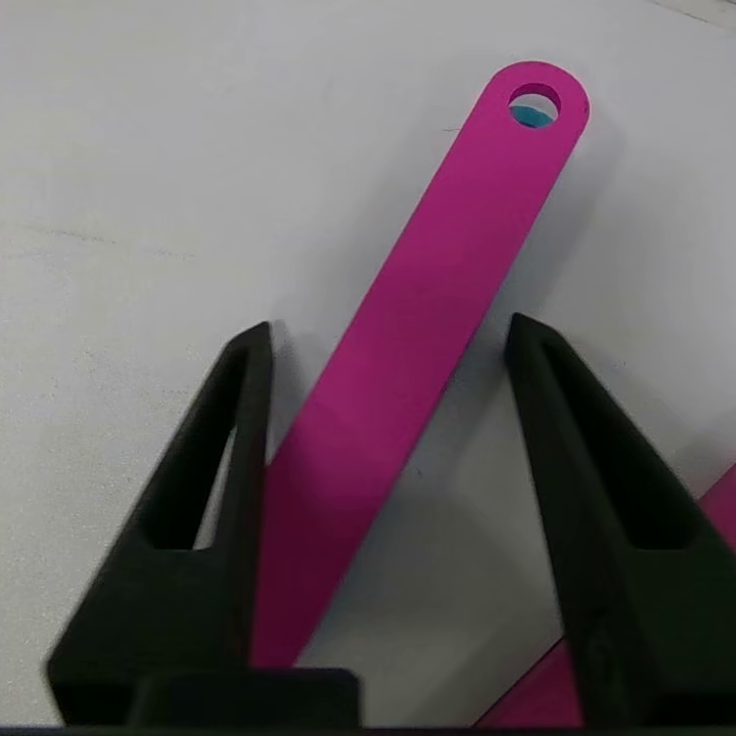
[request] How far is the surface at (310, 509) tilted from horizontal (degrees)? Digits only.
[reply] 26
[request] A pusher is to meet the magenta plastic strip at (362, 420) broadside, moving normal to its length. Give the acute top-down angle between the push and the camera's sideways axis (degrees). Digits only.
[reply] 31
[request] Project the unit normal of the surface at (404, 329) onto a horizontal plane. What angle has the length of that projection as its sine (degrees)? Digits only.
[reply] 1
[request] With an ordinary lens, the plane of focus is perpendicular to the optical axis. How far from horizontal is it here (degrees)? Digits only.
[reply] 13
